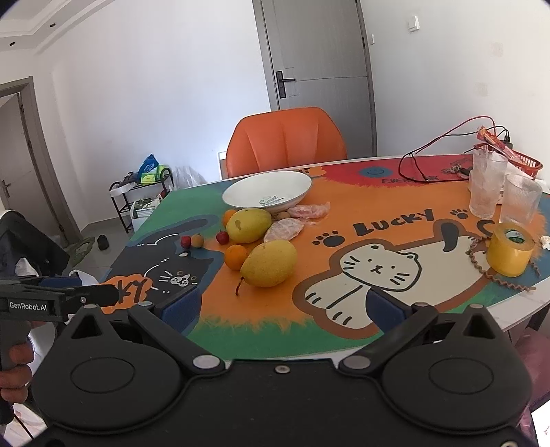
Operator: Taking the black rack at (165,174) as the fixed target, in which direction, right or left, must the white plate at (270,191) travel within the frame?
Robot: Left
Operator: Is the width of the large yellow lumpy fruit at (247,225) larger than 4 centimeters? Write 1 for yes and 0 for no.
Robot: 1
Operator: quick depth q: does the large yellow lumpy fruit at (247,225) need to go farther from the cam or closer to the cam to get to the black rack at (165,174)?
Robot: Farther
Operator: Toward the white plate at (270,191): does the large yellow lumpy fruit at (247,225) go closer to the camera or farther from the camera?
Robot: Farther
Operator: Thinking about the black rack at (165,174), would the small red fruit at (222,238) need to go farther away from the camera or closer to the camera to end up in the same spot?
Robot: Farther
